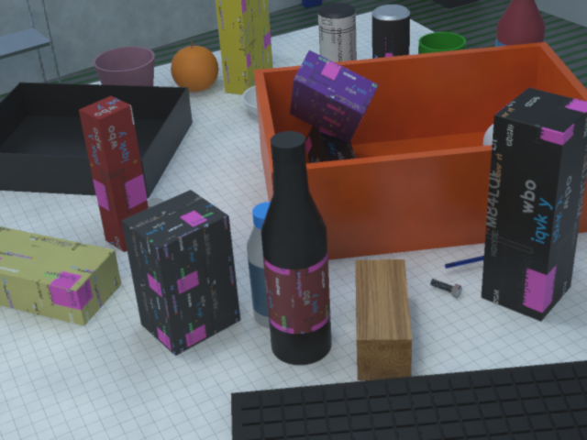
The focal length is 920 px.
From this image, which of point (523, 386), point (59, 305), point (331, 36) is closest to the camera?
point (523, 386)

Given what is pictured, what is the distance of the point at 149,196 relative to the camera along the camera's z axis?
1163mm

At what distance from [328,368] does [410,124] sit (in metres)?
0.457

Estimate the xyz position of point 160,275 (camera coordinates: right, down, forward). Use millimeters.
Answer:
(-123, 51, 856)

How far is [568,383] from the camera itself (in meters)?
0.826

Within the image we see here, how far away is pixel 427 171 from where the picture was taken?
0.980m

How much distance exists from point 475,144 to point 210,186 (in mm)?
354

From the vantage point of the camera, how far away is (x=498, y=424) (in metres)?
0.790

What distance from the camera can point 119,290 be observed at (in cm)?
100.5

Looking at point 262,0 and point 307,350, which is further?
point 262,0

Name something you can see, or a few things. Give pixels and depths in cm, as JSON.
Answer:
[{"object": "bin", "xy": [60, 133], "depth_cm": 131.3}, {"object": "box", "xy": [114, 164], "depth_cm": 100.5}]

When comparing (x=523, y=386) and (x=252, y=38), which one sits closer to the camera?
(x=523, y=386)

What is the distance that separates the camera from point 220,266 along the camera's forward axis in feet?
2.948

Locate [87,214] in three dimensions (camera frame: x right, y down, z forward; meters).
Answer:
(-0.253, -0.006, 1.135)

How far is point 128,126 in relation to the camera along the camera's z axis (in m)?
1.001

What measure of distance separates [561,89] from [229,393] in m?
0.568

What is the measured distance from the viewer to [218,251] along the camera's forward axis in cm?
88.9

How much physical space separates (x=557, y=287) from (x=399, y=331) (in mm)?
189
